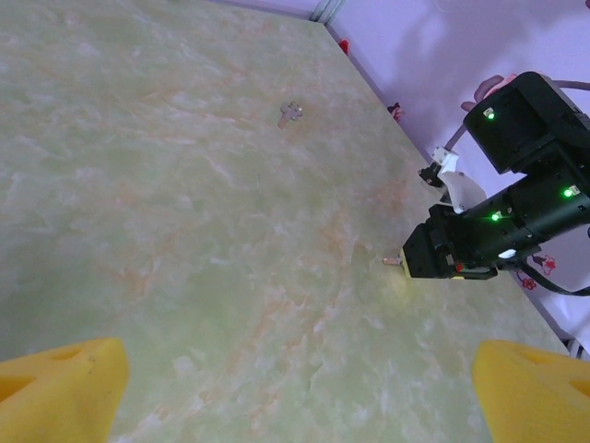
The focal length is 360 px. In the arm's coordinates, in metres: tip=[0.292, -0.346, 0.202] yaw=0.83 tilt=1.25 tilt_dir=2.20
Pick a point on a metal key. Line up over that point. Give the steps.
Metal key: pixel (291, 111)
Going straight down, the gripper lands at: (141, 432)
Offset right in the picture ≈ 0.083 m
Offset up in the picture ≈ 0.378 m
Picture right, in the arm's axes = (cos(yaw), sin(yaw)) = (cos(0.83), sin(0.83)) = (0.675, 0.738)
Picture up, in the arm's axes = (-sin(yaw), cos(yaw)) = (-0.738, 0.675)
Move = offset right · picture right + offset up · picture up = 0.083 · (0.675, 0.738) + 0.378 · (-0.738, 0.675) = (-0.223, 0.316) m
New position = tip + move = (0.292, -0.346) + (-0.223, 0.316) = (0.069, -0.030) m
Distance to move = √((-0.223)² + 0.316²) = 0.387 m
Already lined up (within 0.02 m)? 0.387 ≥ 0.02, so no
